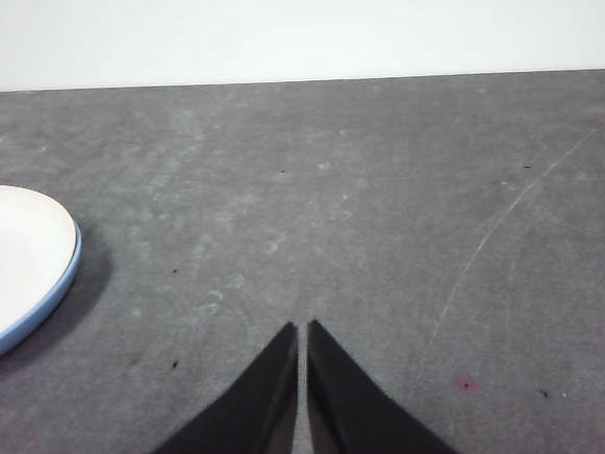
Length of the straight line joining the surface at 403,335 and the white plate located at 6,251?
around 29.9 cm
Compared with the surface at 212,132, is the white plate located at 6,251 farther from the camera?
no
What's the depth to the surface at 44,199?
around 36.9 cm
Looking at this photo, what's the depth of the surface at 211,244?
around 36.7 cm
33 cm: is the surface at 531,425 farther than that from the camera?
no
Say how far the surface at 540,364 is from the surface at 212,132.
around 42.8 cm
